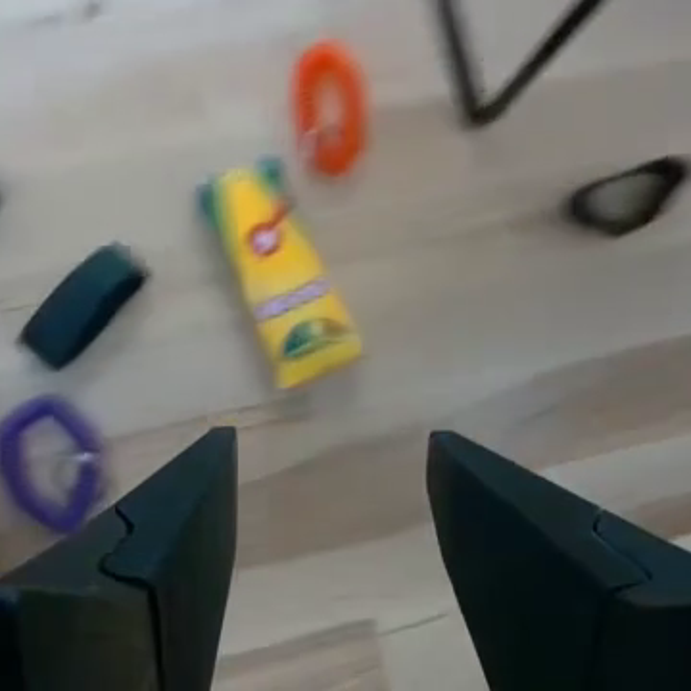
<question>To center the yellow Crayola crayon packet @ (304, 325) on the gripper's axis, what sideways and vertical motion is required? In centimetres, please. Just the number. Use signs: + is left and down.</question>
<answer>[-0.3, 2.4]</answer>
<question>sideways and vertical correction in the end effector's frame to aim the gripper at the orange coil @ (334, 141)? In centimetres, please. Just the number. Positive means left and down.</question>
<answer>[-1.7, -4.9]</answer>
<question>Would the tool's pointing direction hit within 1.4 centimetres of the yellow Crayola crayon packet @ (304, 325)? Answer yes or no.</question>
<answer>no</answer>
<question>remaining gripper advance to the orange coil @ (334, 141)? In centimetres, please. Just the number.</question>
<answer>20.1</answer>
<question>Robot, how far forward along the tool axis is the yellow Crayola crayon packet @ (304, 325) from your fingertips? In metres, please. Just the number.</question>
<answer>0.156</answer>
